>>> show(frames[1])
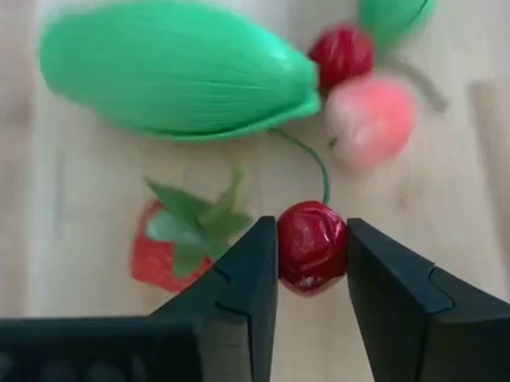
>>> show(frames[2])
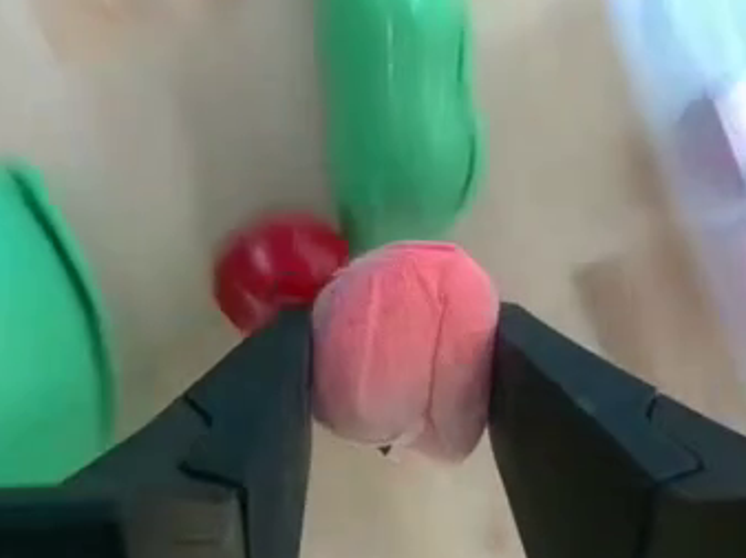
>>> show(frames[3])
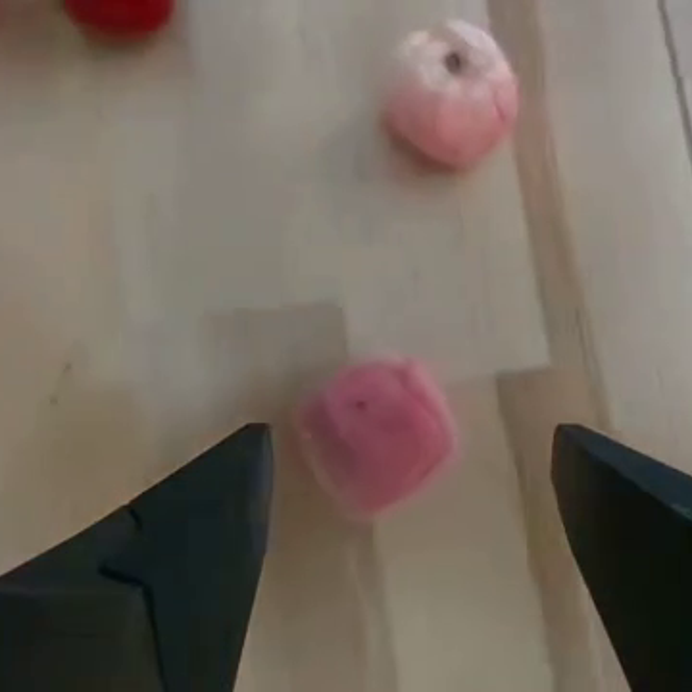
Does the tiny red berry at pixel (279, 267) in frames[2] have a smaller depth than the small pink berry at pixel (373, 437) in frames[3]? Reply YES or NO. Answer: NO
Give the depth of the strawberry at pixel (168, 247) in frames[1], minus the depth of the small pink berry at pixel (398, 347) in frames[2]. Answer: 28 mm
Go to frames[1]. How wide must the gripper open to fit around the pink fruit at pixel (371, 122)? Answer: 31 mm
